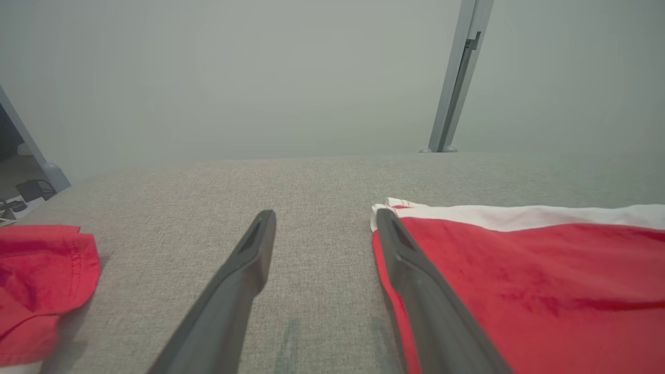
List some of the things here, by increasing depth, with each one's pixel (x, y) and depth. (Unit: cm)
- red cloth: [584, 298]; 14.0 cm
- grey metal post: [473, 17]; 51.0 cm

